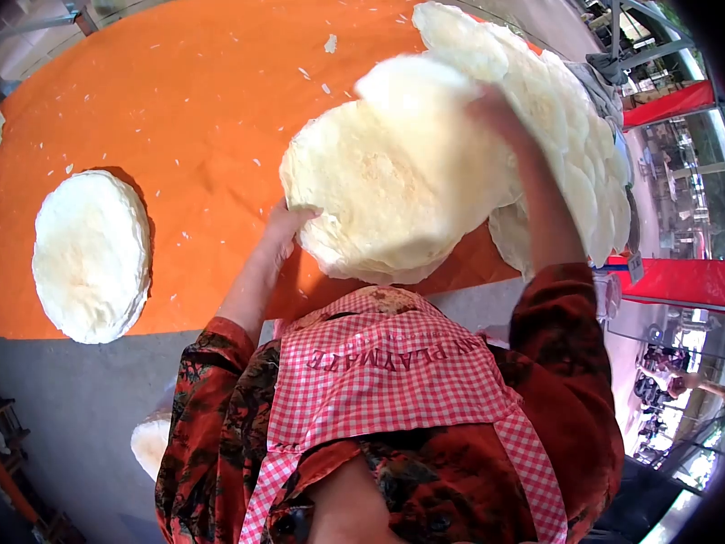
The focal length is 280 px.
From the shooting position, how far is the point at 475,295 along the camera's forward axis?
1.595m

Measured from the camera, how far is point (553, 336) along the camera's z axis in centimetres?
25.5

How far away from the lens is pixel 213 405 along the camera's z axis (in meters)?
0.254

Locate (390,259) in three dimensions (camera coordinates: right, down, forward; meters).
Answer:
(0.055, -0.025, 0.550)

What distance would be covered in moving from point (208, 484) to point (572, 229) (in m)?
0.512

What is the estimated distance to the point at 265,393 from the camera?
9.71 inches

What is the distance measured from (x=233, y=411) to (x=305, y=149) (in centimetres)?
47.7

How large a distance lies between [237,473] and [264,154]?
1.764 feet

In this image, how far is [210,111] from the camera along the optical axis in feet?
1.510

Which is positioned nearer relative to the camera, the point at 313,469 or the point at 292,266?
the point at 313,469

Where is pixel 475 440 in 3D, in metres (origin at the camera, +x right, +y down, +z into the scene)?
(0.084, 0.120, 0.162)

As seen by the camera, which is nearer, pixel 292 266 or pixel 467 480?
pixel 467 480

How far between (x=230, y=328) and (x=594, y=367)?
1.448 ft

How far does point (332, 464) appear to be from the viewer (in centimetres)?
15.4

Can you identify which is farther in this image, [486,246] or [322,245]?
[486,246]

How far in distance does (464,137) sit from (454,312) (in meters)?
1.262

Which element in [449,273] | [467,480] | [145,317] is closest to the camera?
[467,480]

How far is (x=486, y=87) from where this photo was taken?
33.9 cm

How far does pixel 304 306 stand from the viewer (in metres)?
0.538

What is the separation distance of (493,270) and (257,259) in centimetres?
58.5

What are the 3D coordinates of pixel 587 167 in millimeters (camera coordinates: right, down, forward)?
(941, -427, 807)

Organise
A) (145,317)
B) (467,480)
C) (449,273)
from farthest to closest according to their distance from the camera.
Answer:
1. (449,273)
2. (145,317)
3. (467,480)

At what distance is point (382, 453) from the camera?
166mm
